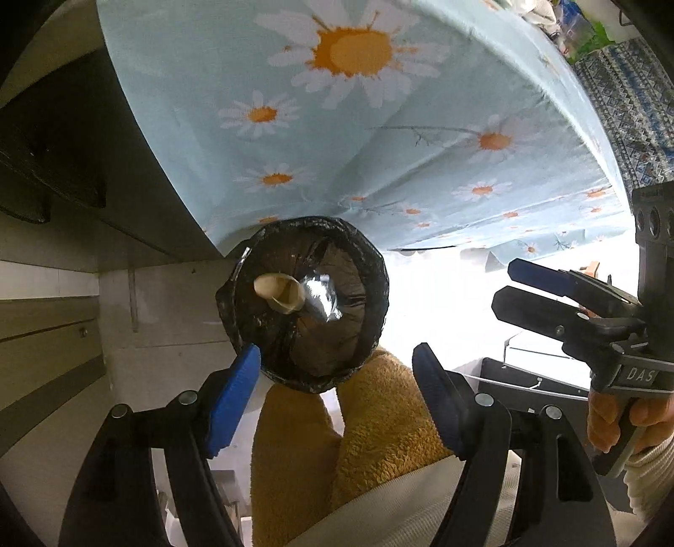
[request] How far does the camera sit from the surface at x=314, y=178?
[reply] 7.6in
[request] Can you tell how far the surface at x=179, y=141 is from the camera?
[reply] 3.7in
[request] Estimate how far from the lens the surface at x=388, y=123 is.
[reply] 4.4in
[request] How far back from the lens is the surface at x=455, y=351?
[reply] 46.3in
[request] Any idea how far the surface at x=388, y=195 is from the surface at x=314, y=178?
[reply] 3.4in
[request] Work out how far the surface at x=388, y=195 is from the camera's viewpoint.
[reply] 9.6in
